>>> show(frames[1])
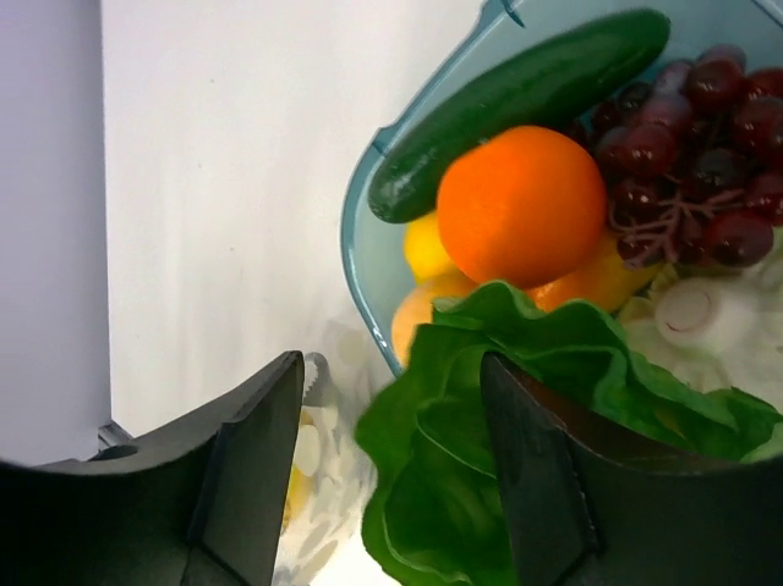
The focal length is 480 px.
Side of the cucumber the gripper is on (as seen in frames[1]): left
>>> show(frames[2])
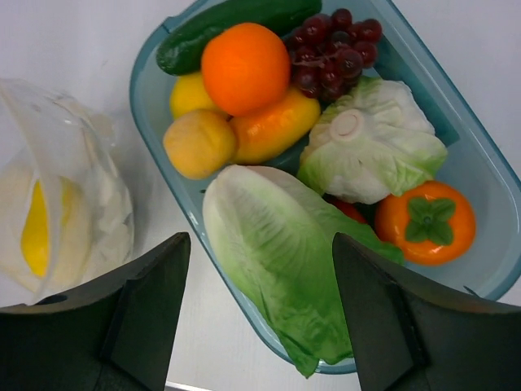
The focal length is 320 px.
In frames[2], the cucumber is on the left.
